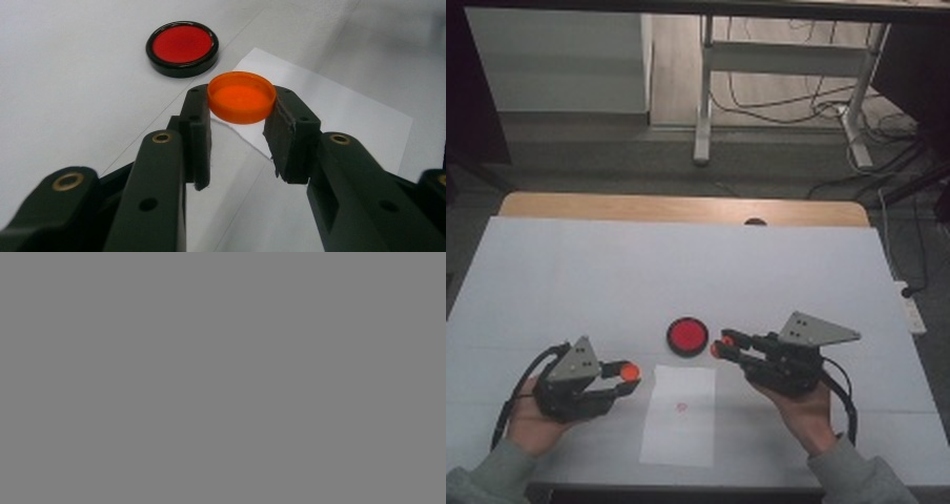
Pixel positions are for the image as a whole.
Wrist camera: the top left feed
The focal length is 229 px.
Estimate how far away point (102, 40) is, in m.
0.237
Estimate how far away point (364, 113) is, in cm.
19.0
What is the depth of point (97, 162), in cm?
16.4
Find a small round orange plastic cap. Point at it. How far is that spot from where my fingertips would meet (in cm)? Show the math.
Where the fingertips would meet: pixel (233, 116), depth: about 10.8 cm
Small round orange plastic cap: pixel (242, 97), depth: about 8.4 cm
Ahead = object depth - fingertip depth = 8.4 - 10.8 = -2.4 cm
Right of the fingertips: about 0.2 cm
Down from the fingertips: about -0.6 cm
Distance = sqrt(ahead^2 + right^2 + down^2) = sqrt((-2.4)^2 + 0.2^2 + (-0.6)^2) = 2.5 cm
